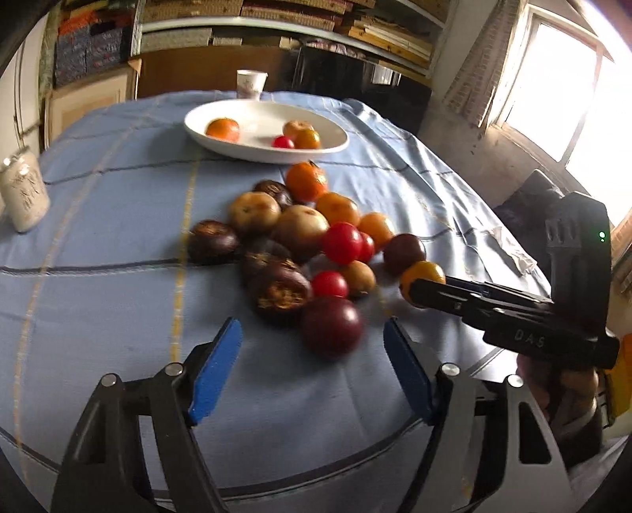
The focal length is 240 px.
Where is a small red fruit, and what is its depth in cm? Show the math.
Pixel: (343, 239)
Endpoints: (333, 261), (352, 224)
Span in pixels = √((352 - 333)² + (261 - 224)²) = 42 px
True span ≈ 3.1 cm
Distance = focal length × true span / span in pixels = 240 × 3.1 / 42 = 17.7 cm
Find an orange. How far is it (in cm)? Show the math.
Pixel: (339, 209)
Endpoints: (314, 207), (358, 209)
Span in pixels = √((358 - 314)² + (209 - 207)²) = 44 px
True span ≈ 4.0 cm
Distance = focal length × true span / span in pixels = 240 × 4.0 / 44 = 21.8 cm
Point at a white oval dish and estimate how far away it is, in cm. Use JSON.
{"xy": [262, 120], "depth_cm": 39.0}
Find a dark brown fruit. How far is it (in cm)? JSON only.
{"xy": [405, 250], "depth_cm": 19.3}
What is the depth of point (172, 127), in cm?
32.7
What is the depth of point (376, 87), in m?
1.18
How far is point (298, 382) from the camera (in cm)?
13.0
